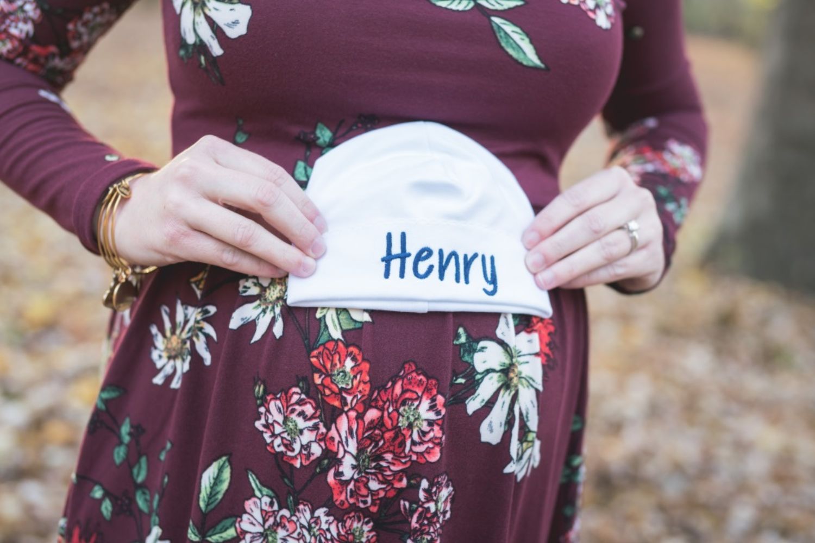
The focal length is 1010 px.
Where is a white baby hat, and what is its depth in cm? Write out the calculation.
Pixel: (419, 226)
Opposite edges: (309, 196), (524, 247)
Apparent size = √((524 - 309)² + (247 - 196)²) = 221 px
Real size ≈ 13.2 cm
Depth = focal length · real size / apparent size = 1010 · 13.2 / 221 = 60.3 cm
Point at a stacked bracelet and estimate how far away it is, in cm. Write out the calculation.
Pixel: (109, 252)
Opposite edges: (114, 183), (122, 310)
Apparent size = √((122 - 114)² + (310 - 183)²) = 127 px
Real size ≈ 8.0 cm
Depth = focal length · real size / apparent size = 1010 · 8.0 / 127 = 63.6 cm
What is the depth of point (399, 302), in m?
0.592
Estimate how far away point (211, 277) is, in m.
0.630
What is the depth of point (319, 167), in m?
0.614
